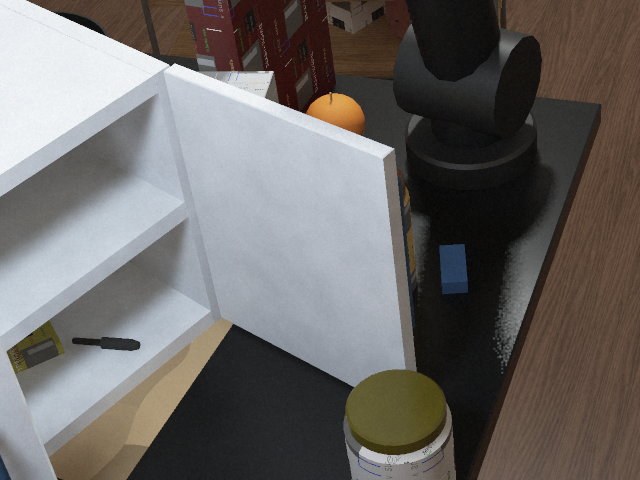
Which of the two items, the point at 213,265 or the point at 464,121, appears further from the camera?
the point at 464,121

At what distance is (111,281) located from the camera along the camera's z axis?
49.91 inches

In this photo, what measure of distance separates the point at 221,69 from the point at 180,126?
242mm

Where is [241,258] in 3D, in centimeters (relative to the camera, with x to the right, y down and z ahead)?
(-7.0, 1.7, 114.0)

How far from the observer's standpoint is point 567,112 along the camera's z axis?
1.42 meters

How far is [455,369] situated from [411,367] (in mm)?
86

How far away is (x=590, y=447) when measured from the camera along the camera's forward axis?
1881 mm

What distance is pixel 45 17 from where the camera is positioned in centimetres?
113.4

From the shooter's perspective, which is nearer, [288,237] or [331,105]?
[288,237]

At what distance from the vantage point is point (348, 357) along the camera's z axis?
1119mm

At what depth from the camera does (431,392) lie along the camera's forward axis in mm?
1002

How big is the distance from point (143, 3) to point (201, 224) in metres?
1.05

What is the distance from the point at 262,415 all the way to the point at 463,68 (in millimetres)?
396

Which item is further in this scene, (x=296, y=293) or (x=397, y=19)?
(x=397, y=19)

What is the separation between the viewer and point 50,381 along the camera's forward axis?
1.17m

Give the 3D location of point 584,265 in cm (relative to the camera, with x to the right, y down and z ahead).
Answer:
(45.2, 4.4, 217.5)

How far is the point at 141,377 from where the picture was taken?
1179 millimetres
